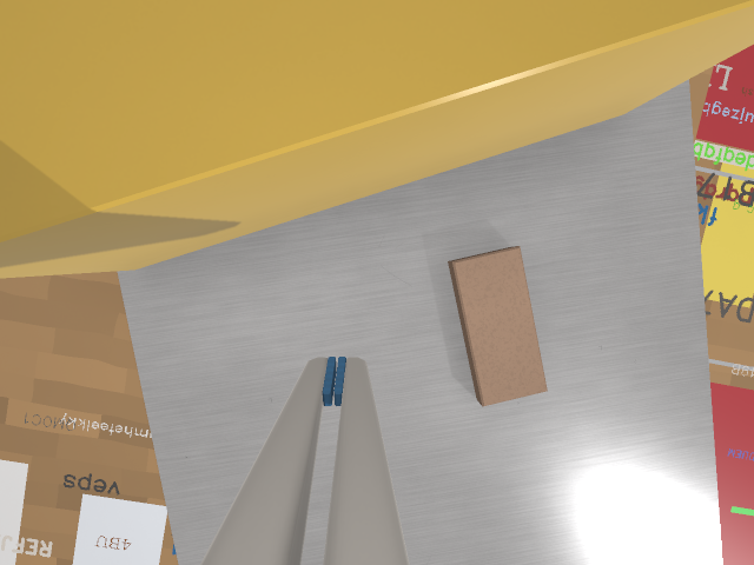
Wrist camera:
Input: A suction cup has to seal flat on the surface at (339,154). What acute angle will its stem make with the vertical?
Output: 90 deg
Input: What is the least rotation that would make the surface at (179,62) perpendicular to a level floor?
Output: 90 deg
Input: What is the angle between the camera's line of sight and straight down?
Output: 5 deg
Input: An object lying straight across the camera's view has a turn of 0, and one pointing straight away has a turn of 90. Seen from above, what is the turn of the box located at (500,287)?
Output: 77 deg
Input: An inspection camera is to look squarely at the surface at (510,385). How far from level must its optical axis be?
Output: 90 deg
